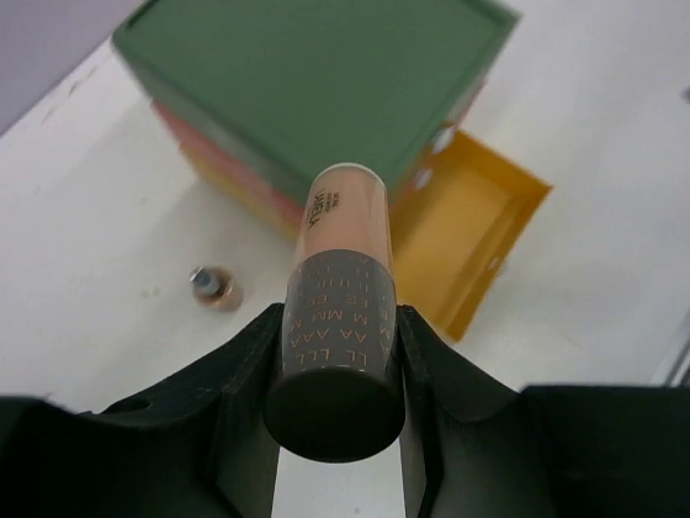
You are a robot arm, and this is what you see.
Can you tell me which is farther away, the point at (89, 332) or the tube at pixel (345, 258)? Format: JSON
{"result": "point at (89, 332)"}
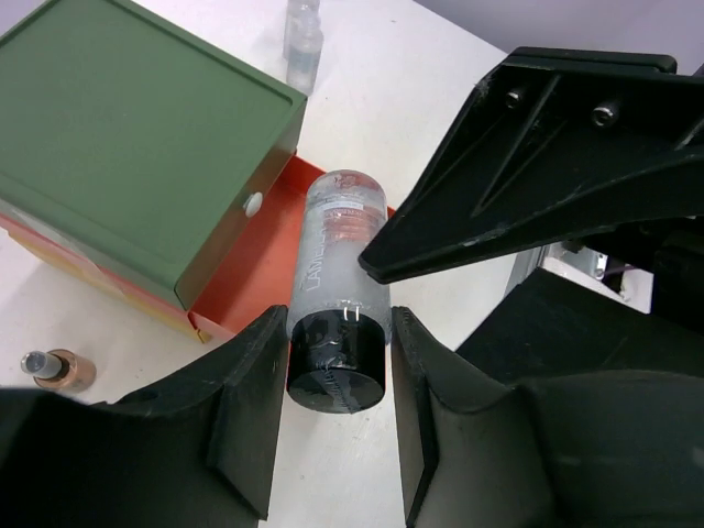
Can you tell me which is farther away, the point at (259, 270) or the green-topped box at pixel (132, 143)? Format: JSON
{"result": "point at (259, 270)"}
